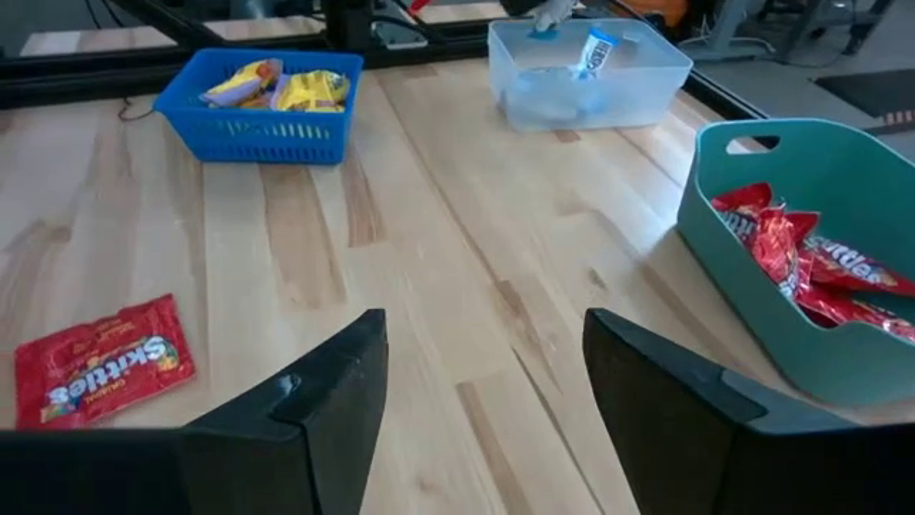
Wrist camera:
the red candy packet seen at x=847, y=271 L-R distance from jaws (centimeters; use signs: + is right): 25.9
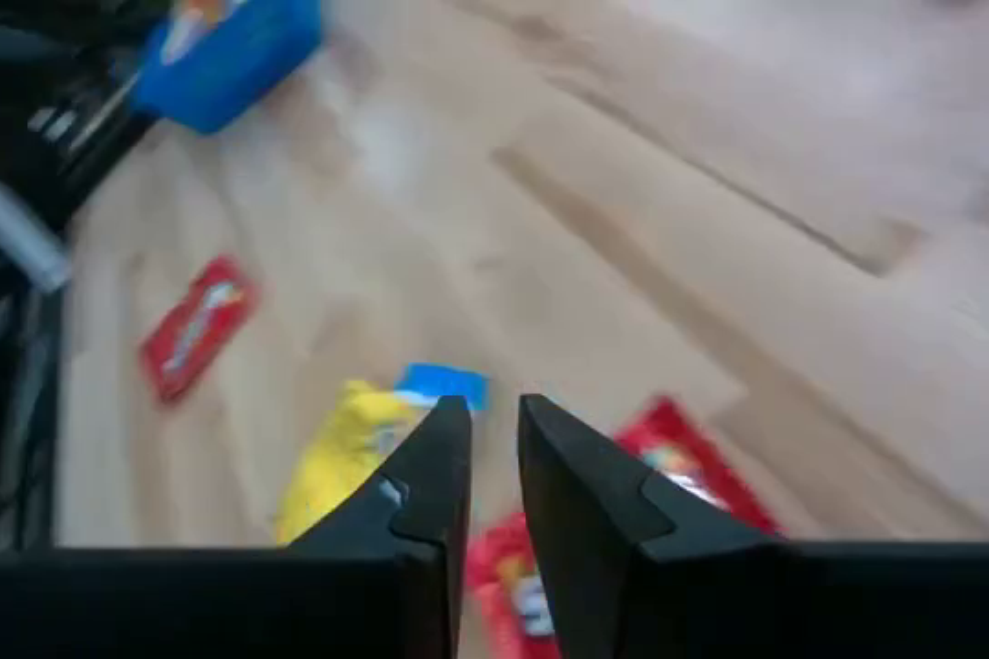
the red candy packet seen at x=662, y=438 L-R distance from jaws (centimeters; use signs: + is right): 5.0
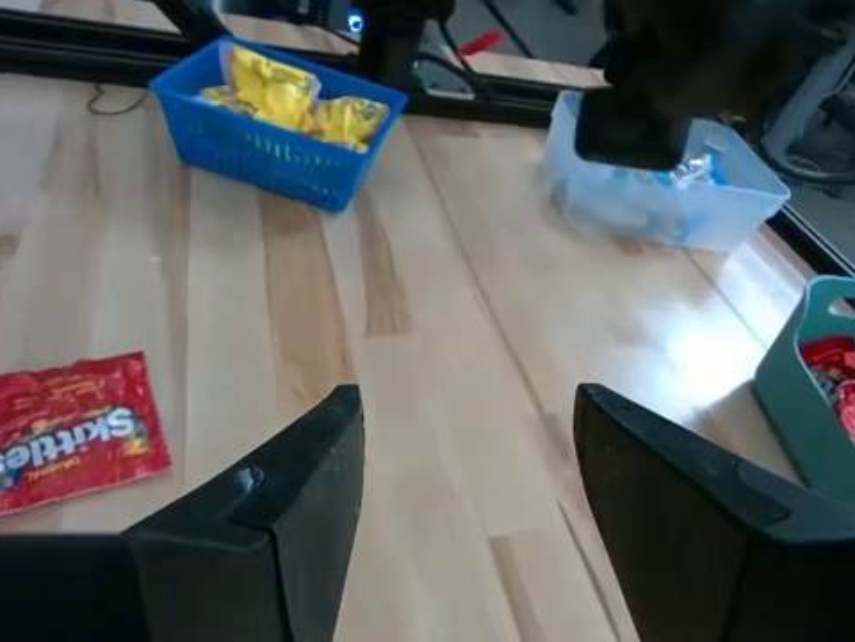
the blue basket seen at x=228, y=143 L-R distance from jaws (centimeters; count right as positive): -14.7
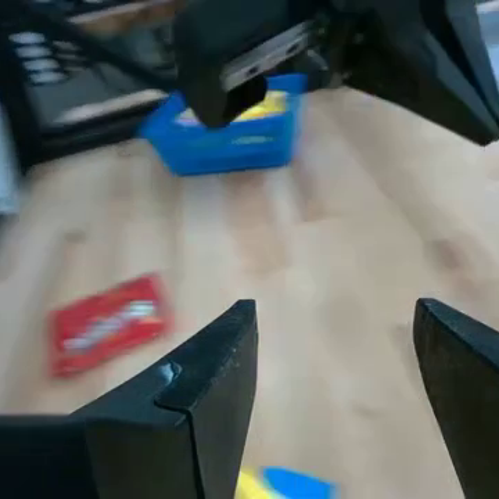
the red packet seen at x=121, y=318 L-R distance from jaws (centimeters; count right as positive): -14.2
